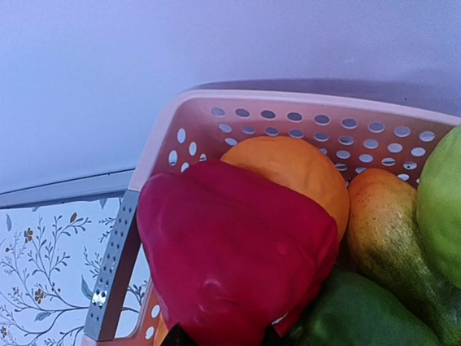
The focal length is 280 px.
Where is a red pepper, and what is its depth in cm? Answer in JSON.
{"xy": [241, 248], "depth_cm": 8.2}
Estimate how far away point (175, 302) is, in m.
0.080
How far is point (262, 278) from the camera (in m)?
0.078
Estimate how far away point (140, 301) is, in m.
0.201
